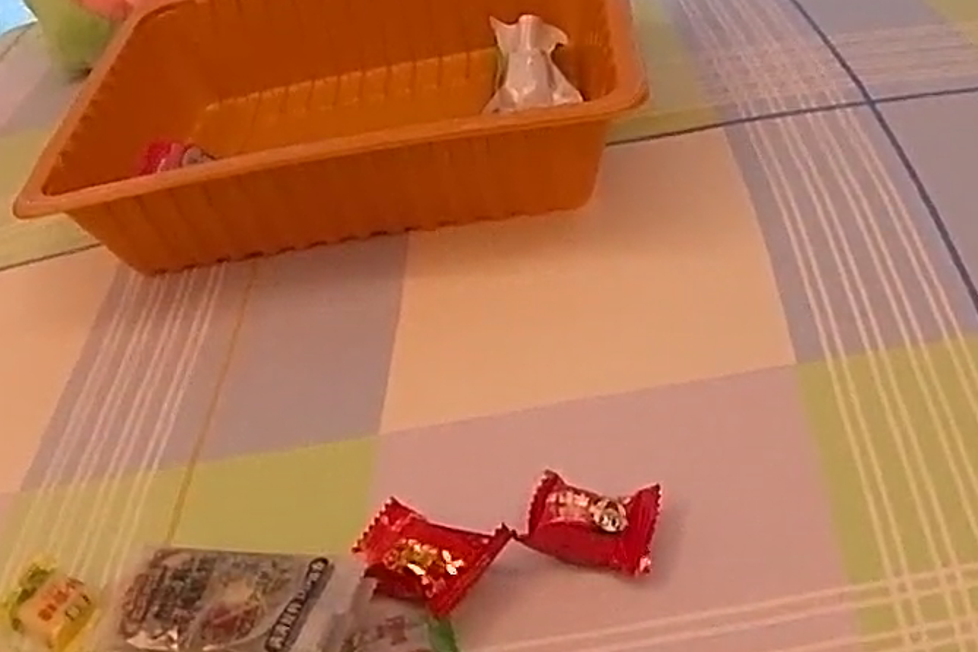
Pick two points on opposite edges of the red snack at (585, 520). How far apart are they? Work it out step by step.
True size ≈ 3.7 cm
Endpoints: (529, 512), (654, 532)
Apparent size = √((654 - 529)² + (532 - 512)²) = 127 px
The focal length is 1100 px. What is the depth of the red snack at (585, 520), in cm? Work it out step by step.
Distance from the camera = focal length · true size / apparent size = 1100 · 3.7 / 127 = 32.0 cm
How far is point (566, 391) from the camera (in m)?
0.377
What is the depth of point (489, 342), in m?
0.404
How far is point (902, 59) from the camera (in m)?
0.503
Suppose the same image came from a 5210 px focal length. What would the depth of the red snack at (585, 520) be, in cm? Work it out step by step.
Distance from the camera = focal length · true size / apparent size = 5210 · 3.7 / 127 = 151.8 cm
